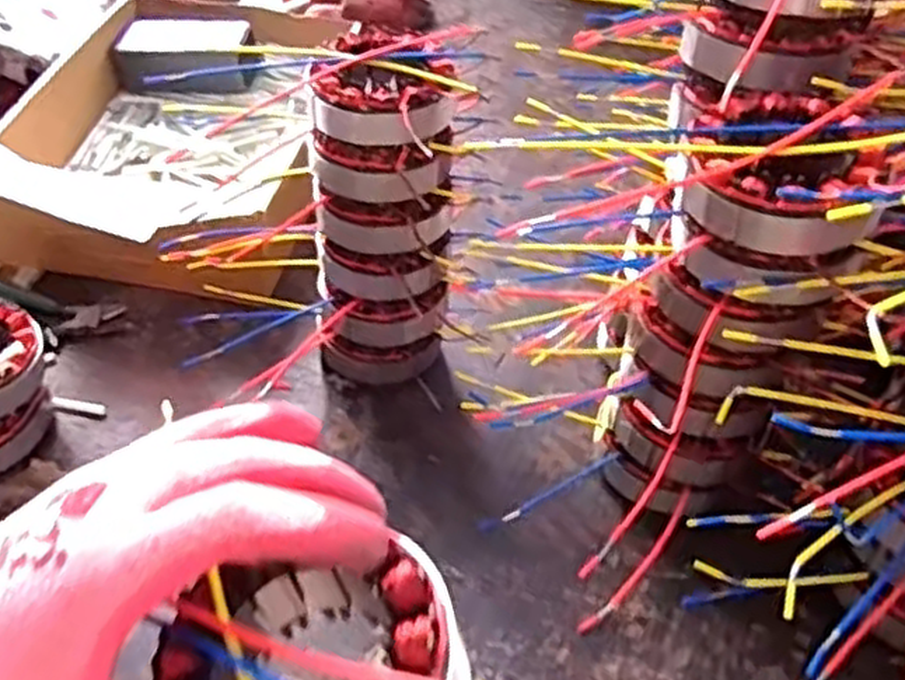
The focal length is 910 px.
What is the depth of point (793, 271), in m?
0.441
